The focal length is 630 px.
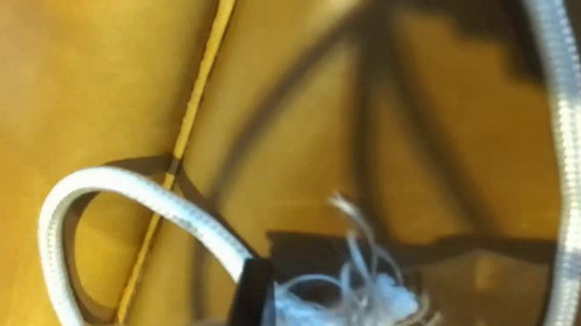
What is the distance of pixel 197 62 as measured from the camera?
0.180 m

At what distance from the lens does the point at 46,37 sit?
0.193m

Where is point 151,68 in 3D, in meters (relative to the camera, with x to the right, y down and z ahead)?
(-0.039, -0.026, 0.184)

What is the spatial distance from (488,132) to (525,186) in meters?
0.017

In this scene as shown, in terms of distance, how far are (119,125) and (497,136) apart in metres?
0.109

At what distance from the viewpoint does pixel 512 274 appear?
0.167 meters

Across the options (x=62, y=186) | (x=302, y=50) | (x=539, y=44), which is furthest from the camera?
(x=62, y=186)

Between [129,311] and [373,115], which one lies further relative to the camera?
[129,311]

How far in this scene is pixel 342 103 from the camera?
170 millimetres

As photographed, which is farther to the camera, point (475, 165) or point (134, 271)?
point (134, 271)

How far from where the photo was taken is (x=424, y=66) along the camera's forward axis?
0.161 m

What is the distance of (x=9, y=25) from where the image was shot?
7.73 inches

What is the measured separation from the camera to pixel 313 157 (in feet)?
0.580

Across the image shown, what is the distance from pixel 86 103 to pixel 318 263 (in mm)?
84

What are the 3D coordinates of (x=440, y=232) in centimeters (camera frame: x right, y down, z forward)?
(4.1, 1.9, 17.0)

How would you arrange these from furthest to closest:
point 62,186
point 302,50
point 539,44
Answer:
point 62,186
point 302,50
point 539,44

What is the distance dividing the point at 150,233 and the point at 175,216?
2.0cm

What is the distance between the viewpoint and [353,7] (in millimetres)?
163

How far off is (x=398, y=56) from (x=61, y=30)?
98mm

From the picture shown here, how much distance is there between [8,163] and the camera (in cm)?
21.0

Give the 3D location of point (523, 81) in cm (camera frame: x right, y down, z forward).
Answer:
(5.8, -2.0, 15.4)

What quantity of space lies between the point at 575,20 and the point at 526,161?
0.117 feet

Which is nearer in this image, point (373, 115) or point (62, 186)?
point (373, 115)
